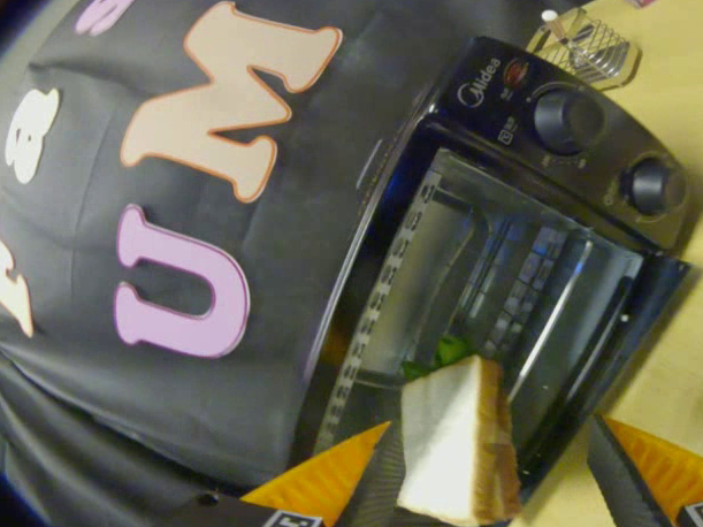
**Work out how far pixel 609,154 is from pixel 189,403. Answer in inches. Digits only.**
33.5

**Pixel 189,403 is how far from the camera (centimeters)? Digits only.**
71.4

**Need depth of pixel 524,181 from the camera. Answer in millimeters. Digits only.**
154

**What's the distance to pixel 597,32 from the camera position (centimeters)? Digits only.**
26.9

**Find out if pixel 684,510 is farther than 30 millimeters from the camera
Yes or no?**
Yes

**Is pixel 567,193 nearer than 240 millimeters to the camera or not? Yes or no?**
Yes

